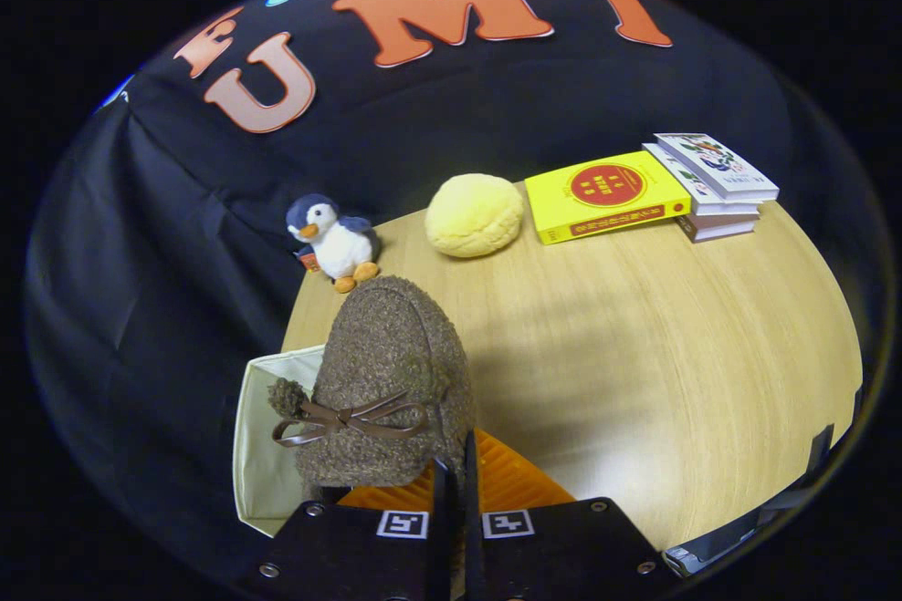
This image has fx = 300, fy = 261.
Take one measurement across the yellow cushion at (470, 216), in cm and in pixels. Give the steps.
Physical size ≈ 16.2 cm
Edge pixels: (424, 216), (523, 216)
Size in pixels = 523 - 424 = 99 px
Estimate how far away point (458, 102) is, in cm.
47.3
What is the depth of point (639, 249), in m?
0.408
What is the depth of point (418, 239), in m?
0.619
